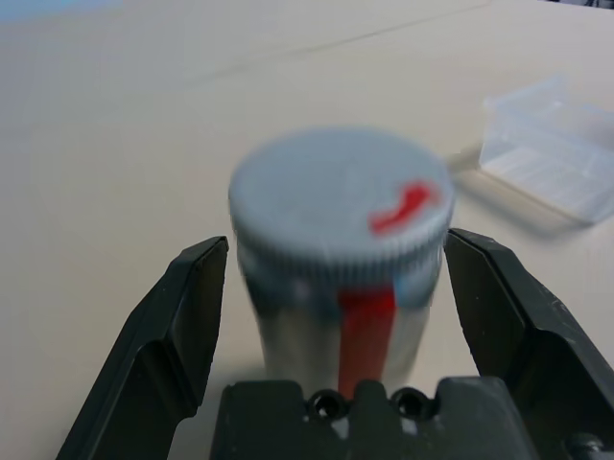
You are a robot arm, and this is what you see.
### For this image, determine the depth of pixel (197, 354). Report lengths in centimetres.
9 cm

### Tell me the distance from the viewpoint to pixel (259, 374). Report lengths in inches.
7 in

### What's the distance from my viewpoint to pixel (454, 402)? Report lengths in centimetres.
6 cm

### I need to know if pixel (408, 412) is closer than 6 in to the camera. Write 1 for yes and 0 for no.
1

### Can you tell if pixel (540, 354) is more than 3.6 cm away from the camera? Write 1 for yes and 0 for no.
1

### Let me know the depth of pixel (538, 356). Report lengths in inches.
3 in

